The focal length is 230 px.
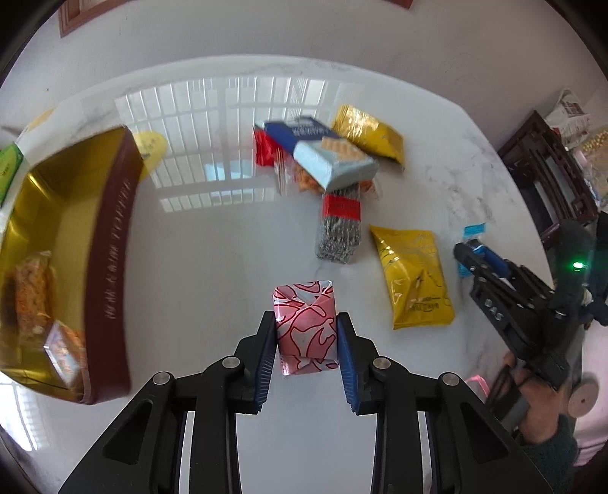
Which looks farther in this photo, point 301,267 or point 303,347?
point 301,267

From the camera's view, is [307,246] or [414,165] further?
[414,165]

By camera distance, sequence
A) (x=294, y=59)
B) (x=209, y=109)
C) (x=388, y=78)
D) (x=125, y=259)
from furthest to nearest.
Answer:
(x=388, y=78)
(x=294, y=59)
(x=209, y=109)
(x=125, y=259)

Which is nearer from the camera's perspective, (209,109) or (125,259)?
(125,259)

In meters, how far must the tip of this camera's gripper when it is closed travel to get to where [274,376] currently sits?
0.054

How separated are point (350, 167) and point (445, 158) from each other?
249 millimetres

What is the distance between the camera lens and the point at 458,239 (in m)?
0.229

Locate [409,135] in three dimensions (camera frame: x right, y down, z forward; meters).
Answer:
(0.159, -0.183, 0.293)

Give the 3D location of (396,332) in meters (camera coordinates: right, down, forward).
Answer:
(0.075, 0.062, 0.174)

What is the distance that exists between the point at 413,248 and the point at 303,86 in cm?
30.0

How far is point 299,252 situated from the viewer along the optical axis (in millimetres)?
185

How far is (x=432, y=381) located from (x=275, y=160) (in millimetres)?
204

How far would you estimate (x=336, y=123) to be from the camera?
24.0cm

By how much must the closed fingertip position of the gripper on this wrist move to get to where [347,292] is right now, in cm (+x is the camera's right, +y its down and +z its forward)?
(3.4, -0.7, 4.9)

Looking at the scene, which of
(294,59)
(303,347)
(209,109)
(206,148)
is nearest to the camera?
(303,347)

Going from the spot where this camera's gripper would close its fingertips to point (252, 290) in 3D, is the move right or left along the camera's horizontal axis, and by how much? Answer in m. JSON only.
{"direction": "left", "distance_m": 0.038}

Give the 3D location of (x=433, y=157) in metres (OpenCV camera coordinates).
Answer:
(0.189, -0.146, 0.284)

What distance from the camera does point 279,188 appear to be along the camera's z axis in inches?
8.11

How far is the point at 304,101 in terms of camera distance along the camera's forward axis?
0.908 ft

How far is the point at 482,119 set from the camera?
1.060m

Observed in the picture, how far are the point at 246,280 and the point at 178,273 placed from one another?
0.055 meters

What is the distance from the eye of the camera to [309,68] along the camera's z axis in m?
0.333

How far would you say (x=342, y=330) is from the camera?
0.332 ft

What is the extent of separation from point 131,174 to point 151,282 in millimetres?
106

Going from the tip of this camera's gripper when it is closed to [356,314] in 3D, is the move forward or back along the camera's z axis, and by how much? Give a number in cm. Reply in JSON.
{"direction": "forward", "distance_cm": 4.3}

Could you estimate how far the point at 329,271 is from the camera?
184 mm

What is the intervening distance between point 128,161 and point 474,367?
391 mm
